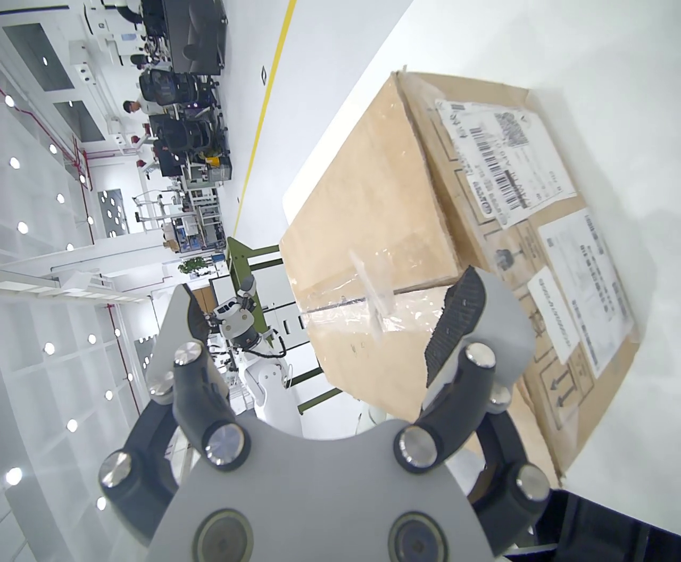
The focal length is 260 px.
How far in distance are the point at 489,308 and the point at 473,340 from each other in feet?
0.038

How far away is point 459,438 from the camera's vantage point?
0.057 m

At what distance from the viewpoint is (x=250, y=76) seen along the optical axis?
2135mm

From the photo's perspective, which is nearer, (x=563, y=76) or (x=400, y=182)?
(x=400, y=182)

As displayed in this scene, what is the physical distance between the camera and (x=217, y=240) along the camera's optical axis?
16.783 ft

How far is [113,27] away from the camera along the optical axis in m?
2.174

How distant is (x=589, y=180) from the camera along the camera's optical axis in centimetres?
18.9

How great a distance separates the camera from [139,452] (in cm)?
6.0

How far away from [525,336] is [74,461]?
240.39 inches

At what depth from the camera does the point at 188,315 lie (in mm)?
100

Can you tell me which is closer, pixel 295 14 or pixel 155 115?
pixel 295 14

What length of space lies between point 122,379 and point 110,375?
31.1 cm

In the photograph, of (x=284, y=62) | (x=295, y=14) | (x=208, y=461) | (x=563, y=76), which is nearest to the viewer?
(x=208, y=461)

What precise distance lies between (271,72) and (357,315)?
7.078ft

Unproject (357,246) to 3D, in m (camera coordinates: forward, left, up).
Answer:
(0.206, -0.019, 0.019)

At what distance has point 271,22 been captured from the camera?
5.212 feet

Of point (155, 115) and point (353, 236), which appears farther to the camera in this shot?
point (155, 115)

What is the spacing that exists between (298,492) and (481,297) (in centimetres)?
7.1

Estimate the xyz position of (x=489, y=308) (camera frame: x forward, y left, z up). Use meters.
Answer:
(0.076, -0.048, -0.012)

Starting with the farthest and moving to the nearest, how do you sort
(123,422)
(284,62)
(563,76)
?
(123,422) → (284,62) → (563,76)

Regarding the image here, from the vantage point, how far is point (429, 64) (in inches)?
10.81

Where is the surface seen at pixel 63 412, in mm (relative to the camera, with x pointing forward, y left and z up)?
(3678, 4345, -2291)

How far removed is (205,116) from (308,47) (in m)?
2.375
